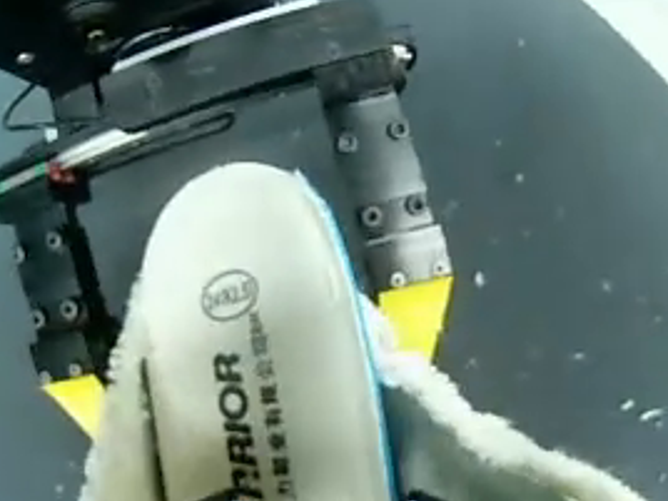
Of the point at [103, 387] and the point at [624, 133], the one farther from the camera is the point at [624, 133].
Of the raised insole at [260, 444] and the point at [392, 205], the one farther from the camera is the point at [392, 205].
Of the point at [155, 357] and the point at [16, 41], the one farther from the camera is the point at [155, 357].
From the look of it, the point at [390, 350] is 12.4 cm from the camera.
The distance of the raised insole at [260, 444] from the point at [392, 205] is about 6.6 cm.
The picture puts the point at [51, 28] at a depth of 9.9 cm.
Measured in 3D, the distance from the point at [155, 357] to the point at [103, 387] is 2.4 cm.
